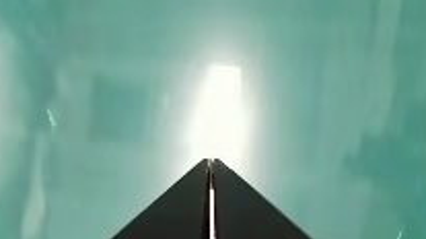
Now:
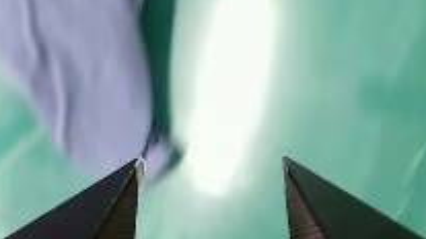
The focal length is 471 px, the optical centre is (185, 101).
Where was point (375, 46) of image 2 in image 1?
[307, 162]
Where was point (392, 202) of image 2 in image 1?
out of view
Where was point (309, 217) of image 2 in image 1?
on the gripper
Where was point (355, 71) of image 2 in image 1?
[292, 185]
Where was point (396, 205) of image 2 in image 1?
out of view
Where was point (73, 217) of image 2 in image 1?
on the gripper
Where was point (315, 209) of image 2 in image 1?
on the gripper
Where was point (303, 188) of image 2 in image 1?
on the gripper
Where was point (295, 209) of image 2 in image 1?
on the gripper
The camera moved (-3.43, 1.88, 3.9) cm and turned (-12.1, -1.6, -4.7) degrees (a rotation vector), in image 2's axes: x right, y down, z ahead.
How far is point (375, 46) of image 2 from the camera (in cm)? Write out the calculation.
Same point in image 1: (307, 162)
Lens distortion: small
Corrected for the turn = (307, 162) rotated by (12.1, 1.6, 4.7) degrees = (319, 73)
Shift in x = 319 - 375 = -56 px
Pixels from centre = 319 - 185 = 134 px
Depth = (focal length * move right - pixels from centre * move ahead) / shift = (471 * (-3.43) - 134 * 3.9) / (-56) = (-1615.53 - 522.6) / (-56) = -2138.13 / (-56) = 38.2 cm
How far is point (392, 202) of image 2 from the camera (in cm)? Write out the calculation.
Same point in image 1: out of view, so can't triangulate
Estimated depth: about 38.6 cm
